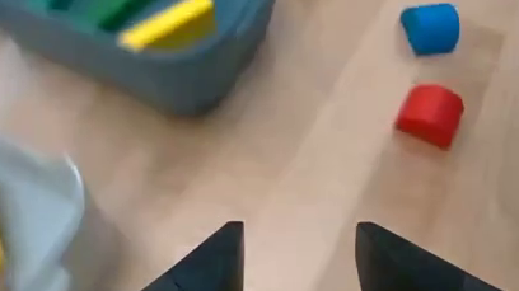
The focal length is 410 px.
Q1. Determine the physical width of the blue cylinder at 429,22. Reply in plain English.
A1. In reality, the blue cylinder at 429,22 is 1.4 inches wide.

